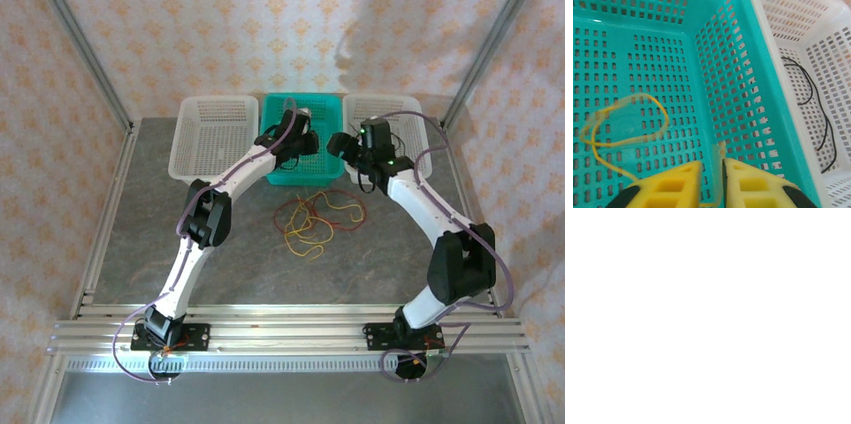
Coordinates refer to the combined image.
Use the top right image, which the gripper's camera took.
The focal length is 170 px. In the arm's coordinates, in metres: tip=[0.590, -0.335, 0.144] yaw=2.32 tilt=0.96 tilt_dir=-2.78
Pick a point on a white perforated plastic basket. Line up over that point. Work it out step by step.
White perforated plastic basket: at (790, 30)
Where the gripper would land: (664, 172)
Error right in the picture ≈ 0.216 m
Error up in the picture ≈ 0.270 m
Picture right, in the arm's axes = (cos(yaw), sin(yaw)) = (cos(2.32), sin(2.32)) = (-0.681, 0.732)
Picture up, in the arm's axes = (-sin(yaw), cos(yaw)) = (-0.732, -0.681)
Move = error right × picture right + error up × picture up = 0.216 × (-0.681, 0.732) + 0.270 × (-0.732, -0.681) = (-0.345, -0.026) m
Target = tip + move = (0.590, -0.335) + (-0.345, -0.026) = (0.245, -0.361) m
Distance to move = √((-0.345)² + (-0.026)²) = 0.346 m
Lined up before moving (within 0.02 m)? 0.346 ≥ 0.02, so no
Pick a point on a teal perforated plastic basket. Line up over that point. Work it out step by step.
Teal perforated plastic basket: at (734, 86)
Where the gripper would land: (664, 172)
Error right in the picture ≈ 0.055 m
Error up in the picture ≈ 0.090 m
Picture right, in the arm's axes = (cos(yaw), sin(yaw)) = (cos(2.32), sin(2.32)) = (-0.681, 0.732)
Picture up, in the arm's axes = (-sin(yaw), cos(yaw)) = (-0.732, -0.681)
Move = error right × picture right + error up × picture up = 0.055 × (-0.681, 0.732) + 0.090 × (-0.732, -0.681) = (-0.103, -0.021) m
Target = tip + move = (0.590, -0.335) + (-0.103, -0.021) = (0.487, -0.356) m
Distance to move = √((-0.103)² + (-0.021)²) = 0.105 m
Lined up before moving (within 0.02 m)? 0.105 ≥ 0.02, so no
